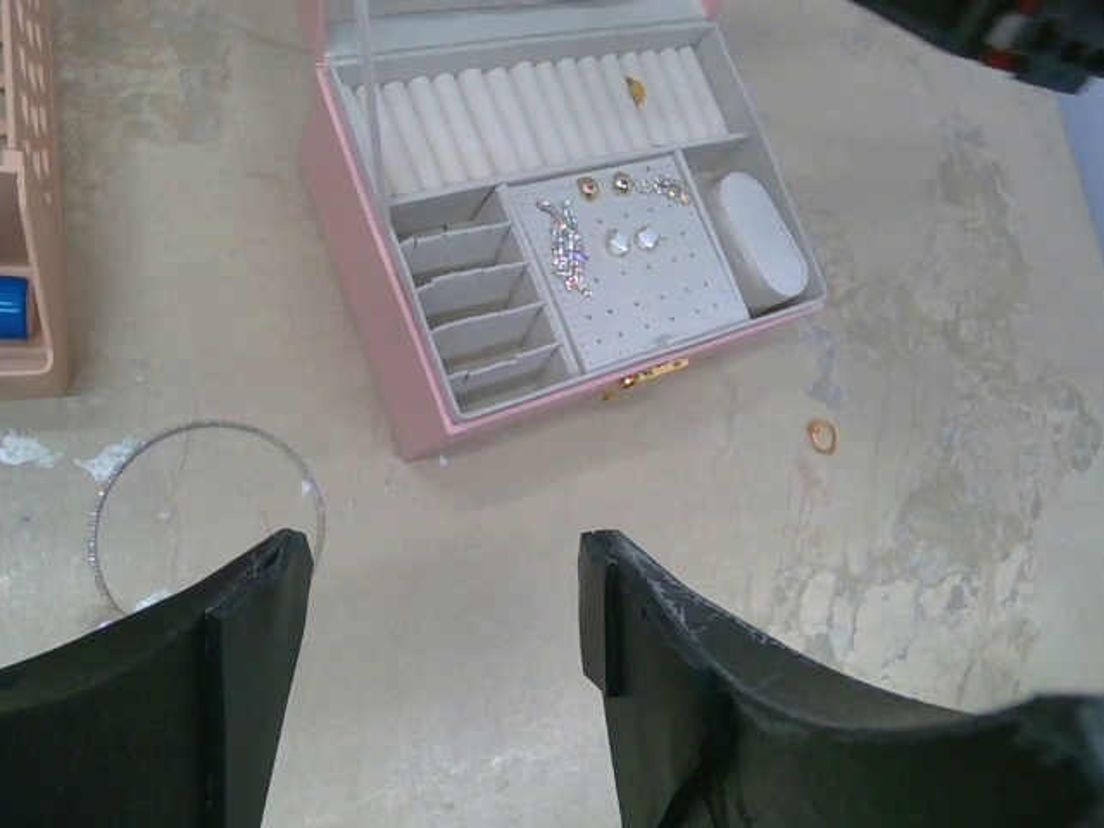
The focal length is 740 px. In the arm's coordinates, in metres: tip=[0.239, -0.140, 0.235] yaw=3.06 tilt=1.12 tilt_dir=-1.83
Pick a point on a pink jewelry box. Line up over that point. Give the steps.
Pink jewelry box: pixel (478, 363)
Going straight down, the gripper lands at: (311, 586)
Offset right in the image ≈ 0.061 m
Offset up in the image ≈ 0.098 m
Image right, in the arm's axes = (cos(yaw), sin(yaw)) = (cos(3.06), sin(3.06)) = (-0.997, 0.082)
Image up, in the arm's axes = (-sin(yaw), cos(yaw)) = (-0.082, -0.997)
Move = offset right × image right + offset up × image up = 0.061 × (-0.997, 0.082) + 0.098 × (-0.082, -0.997) = (-0.069, -0.093) m
Target = tip + move = (0.239, -0.140) + (-0.069, -0.093) = (0.170, -0.233) m
Length of the move = √((-0.069)² + (-0.093)²) = 0.116 m
Lined up to begin with (within 0.02 m)? 0.116 ≥ 0.02, so no
